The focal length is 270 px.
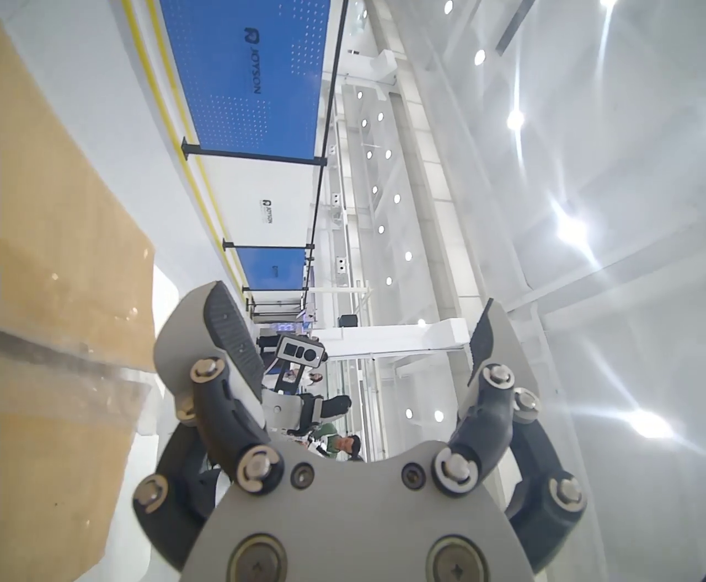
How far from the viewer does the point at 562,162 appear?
3973mm

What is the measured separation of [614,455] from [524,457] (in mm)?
5400

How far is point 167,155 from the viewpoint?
1.79 m

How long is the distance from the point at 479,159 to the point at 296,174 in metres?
4.71

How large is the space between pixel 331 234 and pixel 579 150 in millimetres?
5340

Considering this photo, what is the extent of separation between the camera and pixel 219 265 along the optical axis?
10.279 feet

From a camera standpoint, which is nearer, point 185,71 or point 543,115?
point 185,71

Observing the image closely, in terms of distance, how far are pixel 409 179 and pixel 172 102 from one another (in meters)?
6.04

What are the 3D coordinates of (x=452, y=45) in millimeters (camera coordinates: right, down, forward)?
(2155, -5771, 5826)

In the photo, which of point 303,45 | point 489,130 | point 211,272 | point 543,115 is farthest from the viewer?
point 489,130

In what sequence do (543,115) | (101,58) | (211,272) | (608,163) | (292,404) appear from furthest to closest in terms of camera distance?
1. (543,115)
2. (608,163)
3. (211,272)
4. (101,58)
5. (292,404)

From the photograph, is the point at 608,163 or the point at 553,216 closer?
the point at 608,163

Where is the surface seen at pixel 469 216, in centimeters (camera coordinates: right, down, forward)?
(242.7, -165.7, 580.5)

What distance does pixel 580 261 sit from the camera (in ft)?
12.69

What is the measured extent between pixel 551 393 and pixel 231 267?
17.833 ft

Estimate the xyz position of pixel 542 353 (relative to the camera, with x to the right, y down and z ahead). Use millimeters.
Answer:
(3156, 1074, 4455)

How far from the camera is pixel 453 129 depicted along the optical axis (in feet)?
19.79

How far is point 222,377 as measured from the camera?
3.05 inches

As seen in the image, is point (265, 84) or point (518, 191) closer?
point (265, 84)

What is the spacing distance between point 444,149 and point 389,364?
18.359 ft

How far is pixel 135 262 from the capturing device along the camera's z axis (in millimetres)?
211

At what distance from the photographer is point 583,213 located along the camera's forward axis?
12.391 feet

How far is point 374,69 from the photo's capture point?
22.160ft
